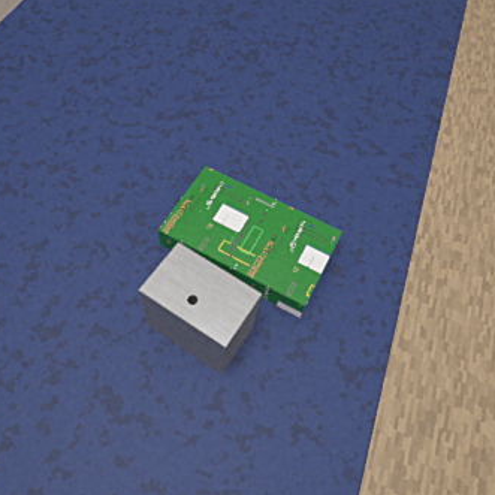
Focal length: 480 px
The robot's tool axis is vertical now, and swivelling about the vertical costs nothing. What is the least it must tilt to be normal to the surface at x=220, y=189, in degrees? 0 degrees.
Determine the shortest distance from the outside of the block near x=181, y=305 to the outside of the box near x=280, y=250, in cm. 2.3 cm.
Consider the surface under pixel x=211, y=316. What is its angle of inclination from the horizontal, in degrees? 0 degrees.
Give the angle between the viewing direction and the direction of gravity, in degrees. 29 degrees.
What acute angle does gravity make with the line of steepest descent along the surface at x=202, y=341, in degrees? 1 degree.
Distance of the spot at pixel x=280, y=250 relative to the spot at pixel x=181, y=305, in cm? 12.0 cm.
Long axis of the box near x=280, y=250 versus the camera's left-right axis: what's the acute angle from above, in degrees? 28 degrees.
